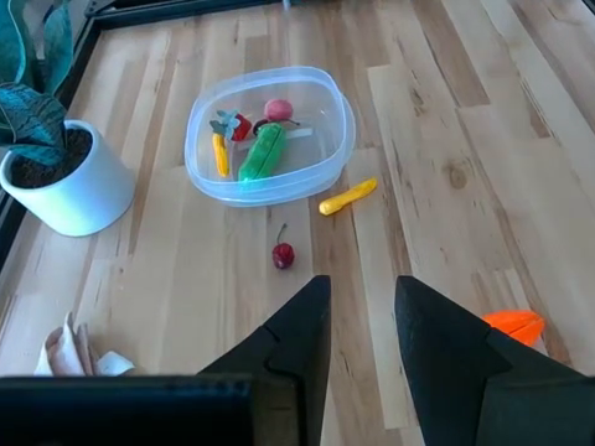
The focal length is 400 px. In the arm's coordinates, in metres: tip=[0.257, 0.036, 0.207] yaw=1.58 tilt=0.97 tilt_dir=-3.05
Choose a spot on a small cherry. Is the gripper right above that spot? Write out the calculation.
Small cherry: pixel (283, 252)
Going straight down, the gripper lands at: (386, 430)
Offset right in the picture ≈ -0.082 m
Offset up in the picture ≈ 0.147 m
Picture right, in the arm's axes = (cos(yaw), sin(yaw)) = (cos(1.58), sin(1.58)) = (-0.009, 1.000)
Picture up, in the arm's axes = (-sin(yaw), cos(yaw)) = (-1.000, -0.009)
Move = offset right × picture right + offset up × picture up = -0.082 × (-0.009, 1.000) + 0.147 × (-1.000, -0.009) = (-0.146, -0.083) m
Goal = tip + move = (0.257, 0.036) + (-0.146, -0.083) = (0.111, -0.047) m
Distance to move = √((-0.146)² + (-0.083)²) = 0.168 m
Lined up (within 0.02 m)? 0.168 ≥ 0.02, so no
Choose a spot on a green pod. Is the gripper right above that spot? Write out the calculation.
Green pod: pixel (263, 155)
Going straight down, the gripper lands at: (386, 430)
Offset right in the picture ≈ -0.109 m
Offset up in the picture ≈ 0.260 m
Picture right, in the arm's axes = (cos(yaw), sin(yaw)) = (cos(1.58), sin(1.58)) = (-0.009, 1.000)
Picture up, in the arm's axes = (-sin(yaw), cos(yaw)) = (-1.000, -0.009)
Move = offset right × picture right + offset up × picture up = -0.109 × (-0.009, 1.000) + 0.260 × (-1.000, -0.009) = (-0.259, -0.111) m
Goal = tip + move = (0.257, 0.036) + (-0.259, -0.111) = (-0.002, -0.075) m
Distance to move = √((-0.259)² + (-0.111)²) = 0.282 m
Lined up (within 0.02 m)? 0.282 ≥ 0.02, so no
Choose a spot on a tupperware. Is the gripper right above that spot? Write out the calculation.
Tupperware: pixel (321, 140)
Going straight down, the gripper lands at: (386, 430)
Offset right in the picture ≈ -0.050 m
Offset up in the picture ≈ 0.300 m
Picture right, in the arm's axes = (cos(yaw), sin(yaw)) = (cos(1.58), sin(1.58)) = (-0.009, 1.000)
Picture up, in the arm's axes = (-sin(yaw), cos(yaw)) = (-1.000, -0.009)
Move = offset right × picture right + offset up × picture up = -0.050 × (-0.009, 1.000) + 0.300 × (-1.000, -0.009) = (-0.300, -0.053) m
Goal = tip + move = (0.257, 0.036) + (-0.300, -0.053) = (-0.043, -0.017) m
Distance to move = √((-0.300)² + (-0.053)²) = 0.305 m
Lined up (within 0.02 m)? 0.305 ≥ 0.02, so no
